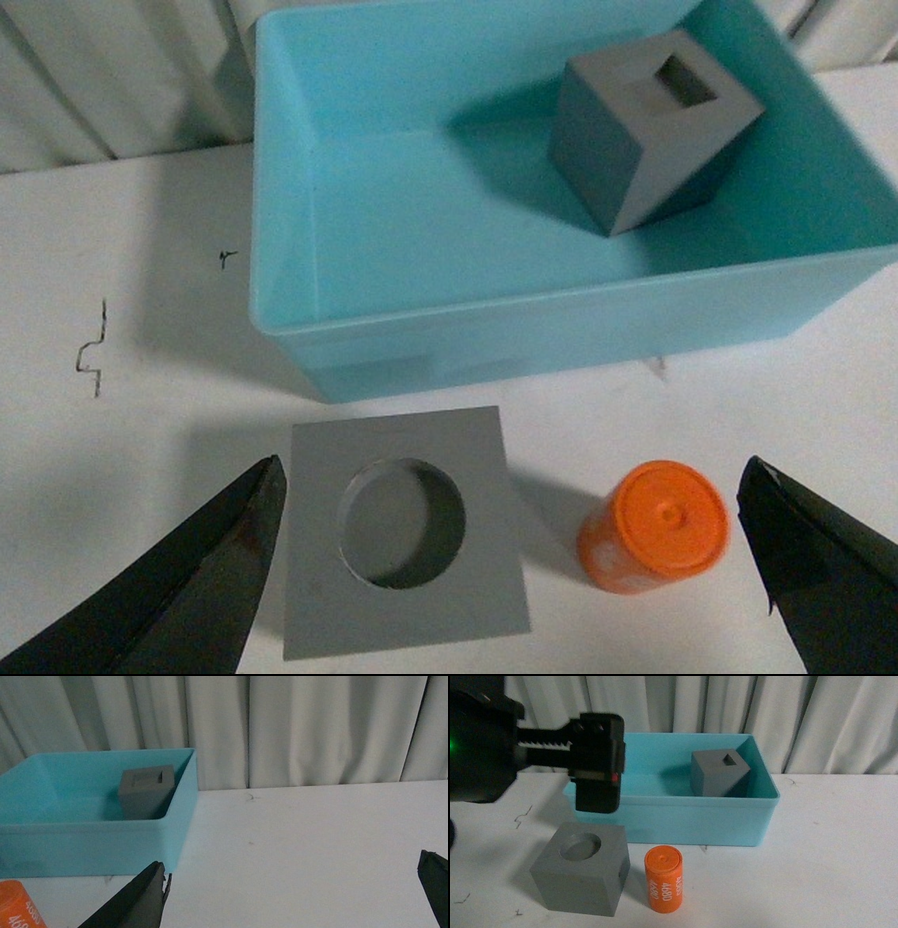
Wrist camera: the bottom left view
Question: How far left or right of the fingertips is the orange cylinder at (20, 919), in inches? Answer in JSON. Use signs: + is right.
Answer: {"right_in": -10.1}

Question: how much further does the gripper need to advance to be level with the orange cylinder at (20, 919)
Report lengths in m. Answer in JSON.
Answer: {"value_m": 0.144}

